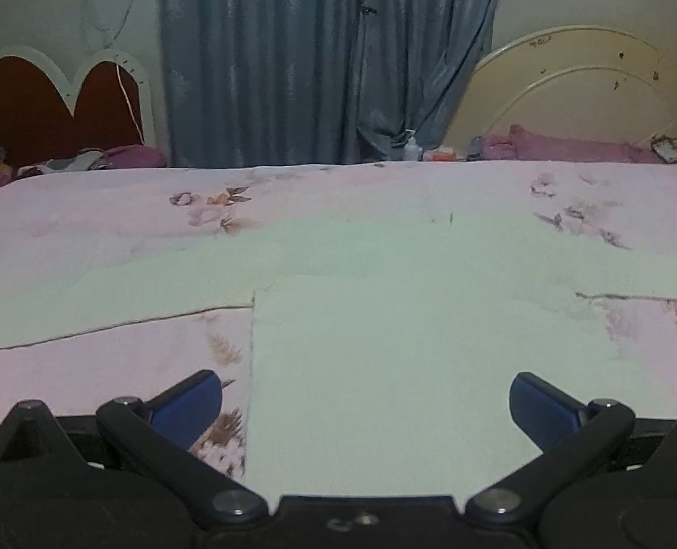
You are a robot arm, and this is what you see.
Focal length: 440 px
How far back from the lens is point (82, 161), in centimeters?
156.9 centimeters

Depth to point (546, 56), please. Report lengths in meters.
1.627 meters

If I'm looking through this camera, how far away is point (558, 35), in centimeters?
157.7 centimeters

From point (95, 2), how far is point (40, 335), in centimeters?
173.8 centimeters

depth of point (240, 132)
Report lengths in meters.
1.716 meters

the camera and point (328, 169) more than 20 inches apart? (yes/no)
yes

